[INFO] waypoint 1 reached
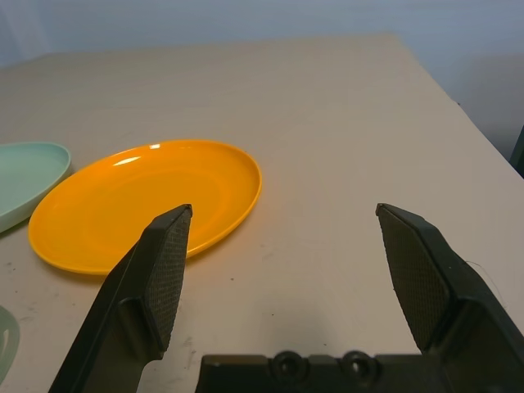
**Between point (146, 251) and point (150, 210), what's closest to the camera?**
point (146, 251)

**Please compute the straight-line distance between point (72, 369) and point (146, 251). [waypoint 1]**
35 mm

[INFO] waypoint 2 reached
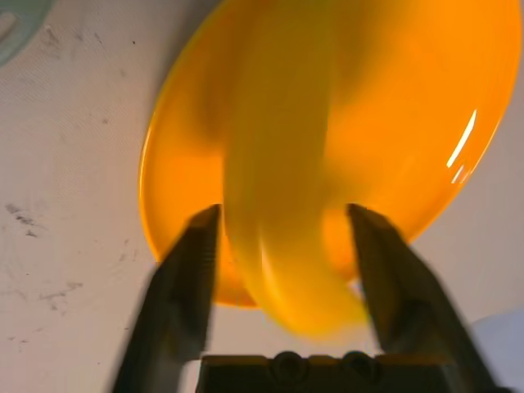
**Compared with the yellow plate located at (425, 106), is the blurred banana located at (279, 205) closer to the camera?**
yes

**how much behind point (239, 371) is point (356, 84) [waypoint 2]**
75 mm

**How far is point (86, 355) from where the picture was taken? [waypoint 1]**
66 mm

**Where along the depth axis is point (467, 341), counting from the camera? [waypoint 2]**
67 mm

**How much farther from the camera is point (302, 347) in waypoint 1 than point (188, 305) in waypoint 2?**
92 mm

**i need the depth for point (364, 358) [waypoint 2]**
61 mm

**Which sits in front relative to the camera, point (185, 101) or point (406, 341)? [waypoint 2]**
point (406, 341)

